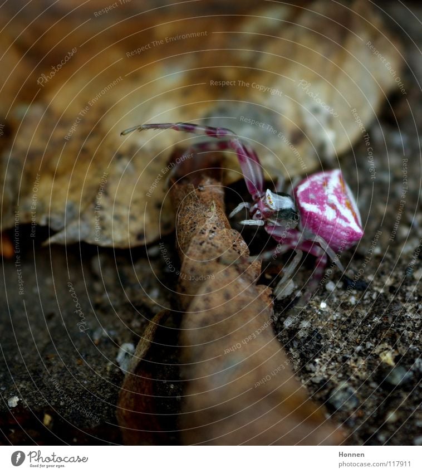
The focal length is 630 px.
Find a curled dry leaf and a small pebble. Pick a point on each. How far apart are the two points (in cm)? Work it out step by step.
Curled dry leaf: pixel (233, 339), depth ≈ 3.3 cm
Small pebble: pixel (125, 356), depth ≈ 3.7 cm
Gap in the image plane ≈ 0.6 cm
Depth gap = 3.7 − 3.3 = 0.4 cm
Distance = √(gap in the image plane² + depth gap²) = √(0.6² + 0.4²) = 0.7 cm
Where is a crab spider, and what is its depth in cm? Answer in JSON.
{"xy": [285, 213], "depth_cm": 3.7}
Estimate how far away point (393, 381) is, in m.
0.034
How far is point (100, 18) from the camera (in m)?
0.041
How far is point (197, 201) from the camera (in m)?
0.036
